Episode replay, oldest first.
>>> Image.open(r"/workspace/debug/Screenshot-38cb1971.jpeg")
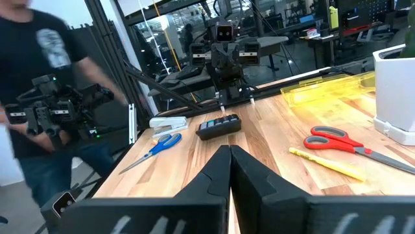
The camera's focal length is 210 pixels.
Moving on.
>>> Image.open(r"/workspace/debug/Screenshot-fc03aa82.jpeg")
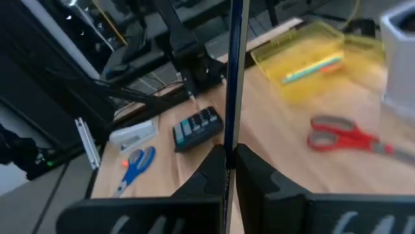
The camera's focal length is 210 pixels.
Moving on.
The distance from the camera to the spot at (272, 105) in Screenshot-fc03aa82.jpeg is 46.4 centimeters.
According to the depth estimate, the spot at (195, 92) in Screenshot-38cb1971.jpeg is 113.0 centimeters from the camera.
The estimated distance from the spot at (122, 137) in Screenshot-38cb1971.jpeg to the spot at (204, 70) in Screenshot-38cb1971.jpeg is 61.4 centimeters.
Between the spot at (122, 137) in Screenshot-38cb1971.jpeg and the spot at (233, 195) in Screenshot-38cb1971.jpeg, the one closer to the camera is the spot at (233, 195) in Screenshot-38cb1971.jpeg.
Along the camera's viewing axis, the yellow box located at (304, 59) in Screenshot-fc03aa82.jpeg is 54.1 centimeters out.
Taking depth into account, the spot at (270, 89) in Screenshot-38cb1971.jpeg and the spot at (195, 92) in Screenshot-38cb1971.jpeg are 46.9 centimeters apart.
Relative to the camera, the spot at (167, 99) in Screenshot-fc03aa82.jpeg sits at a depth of 63.8 centimeters.
